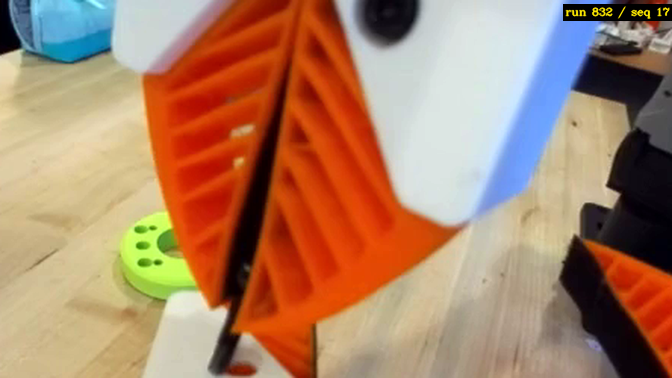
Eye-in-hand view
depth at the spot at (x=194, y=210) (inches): 5.0
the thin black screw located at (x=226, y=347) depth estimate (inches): 6.0
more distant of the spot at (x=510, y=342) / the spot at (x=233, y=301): spot at (x=510, y=342)
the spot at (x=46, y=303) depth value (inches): 14.1
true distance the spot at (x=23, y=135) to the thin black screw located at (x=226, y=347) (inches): 19.1
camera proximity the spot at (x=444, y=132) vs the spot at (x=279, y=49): spot at (x=444, y=132)
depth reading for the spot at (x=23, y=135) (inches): 21.1
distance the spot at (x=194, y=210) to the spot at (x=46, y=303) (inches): 11.5
